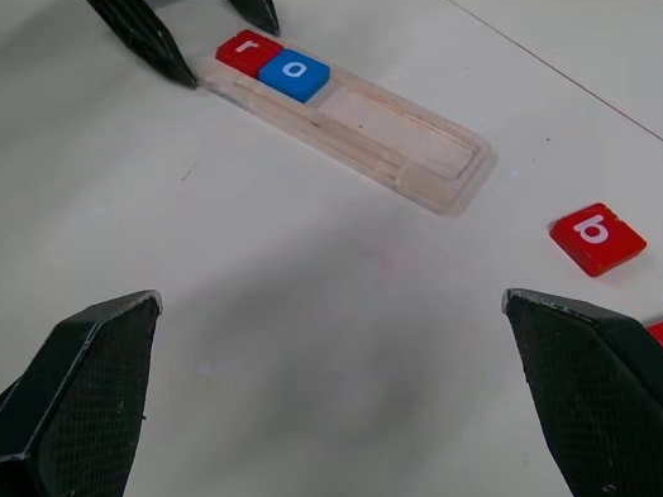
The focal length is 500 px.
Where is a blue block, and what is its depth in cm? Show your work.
Pixel: (299, 76)
Opposite edges: (270, 62), (321, 87)
Size in pixels = sqrt((321 - 270)^2 + (87 - 62)^2) = 57 px
True size: about 3.2 cm
Depth = focal length * true size / size in pixels = 500 * 3.2 / 57 = 28.1 cm
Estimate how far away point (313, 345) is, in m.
0.201
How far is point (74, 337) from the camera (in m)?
0.072
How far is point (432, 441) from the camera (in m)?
0.175
